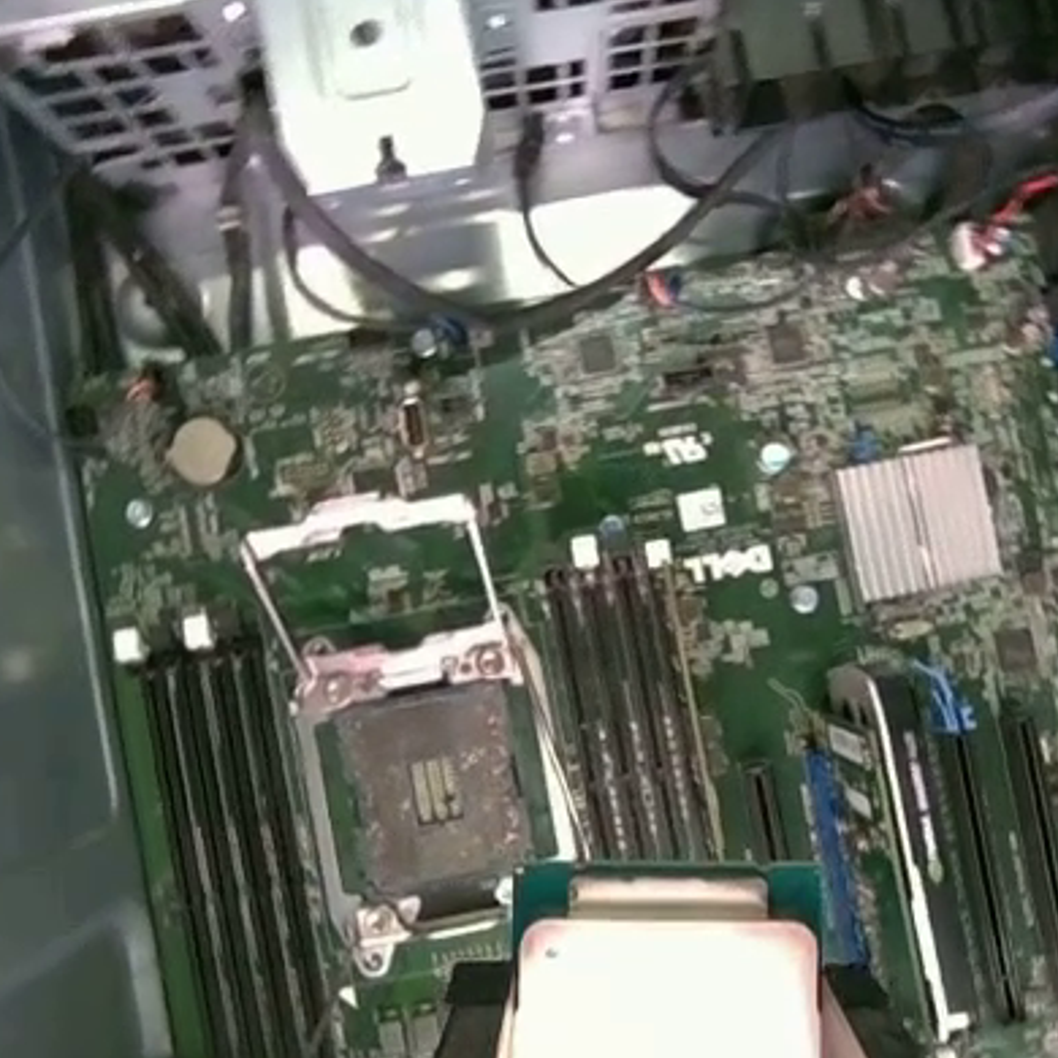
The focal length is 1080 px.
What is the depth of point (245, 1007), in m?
0.320
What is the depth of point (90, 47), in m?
0.268
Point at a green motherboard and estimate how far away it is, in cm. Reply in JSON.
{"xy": [774, 438], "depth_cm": 33.1}
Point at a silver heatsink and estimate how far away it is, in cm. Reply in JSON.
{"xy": [915, 519], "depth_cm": 32.6}
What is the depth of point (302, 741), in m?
0.324
